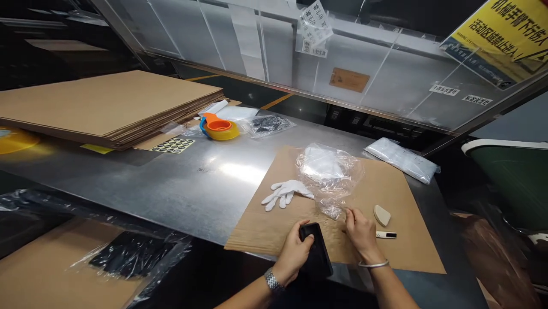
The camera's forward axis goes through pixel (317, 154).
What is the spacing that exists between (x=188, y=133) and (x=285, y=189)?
51.0cm

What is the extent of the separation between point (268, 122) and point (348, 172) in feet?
1.51

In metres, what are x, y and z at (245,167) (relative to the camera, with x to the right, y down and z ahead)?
(-0.253, 0.058, 0.475)

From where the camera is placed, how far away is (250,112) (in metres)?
0.69

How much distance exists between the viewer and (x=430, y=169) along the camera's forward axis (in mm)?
594

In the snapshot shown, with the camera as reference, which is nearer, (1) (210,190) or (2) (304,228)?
(2) (304,228)

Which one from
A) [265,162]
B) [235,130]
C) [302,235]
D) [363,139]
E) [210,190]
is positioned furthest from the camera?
[363,139]

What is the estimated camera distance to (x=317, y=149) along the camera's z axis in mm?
519

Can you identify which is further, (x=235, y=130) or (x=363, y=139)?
(x=363, y=139)

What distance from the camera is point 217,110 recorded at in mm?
641

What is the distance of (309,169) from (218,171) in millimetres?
299

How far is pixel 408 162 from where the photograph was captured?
60.7 centimetres

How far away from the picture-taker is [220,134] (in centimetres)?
54.7

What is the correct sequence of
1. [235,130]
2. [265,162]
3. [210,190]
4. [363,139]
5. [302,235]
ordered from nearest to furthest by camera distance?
1. [302,235]
2. [210,190]
3. [265,162]
4. [235,130]
5. [363,139]

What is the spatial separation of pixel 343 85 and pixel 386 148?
1.361 feet

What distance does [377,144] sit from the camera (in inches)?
26.23

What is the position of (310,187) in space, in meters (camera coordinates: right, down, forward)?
(-0.026, 0.140, 0.435)

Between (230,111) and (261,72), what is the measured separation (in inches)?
11.07

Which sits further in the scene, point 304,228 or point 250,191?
point 250,191

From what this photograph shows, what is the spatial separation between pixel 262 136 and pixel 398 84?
59.0 centimetres

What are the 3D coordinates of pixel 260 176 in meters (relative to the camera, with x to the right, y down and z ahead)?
(-0.195, 0.100, 0.455)

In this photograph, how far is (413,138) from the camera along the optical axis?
1.87m

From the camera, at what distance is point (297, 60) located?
1.692ft
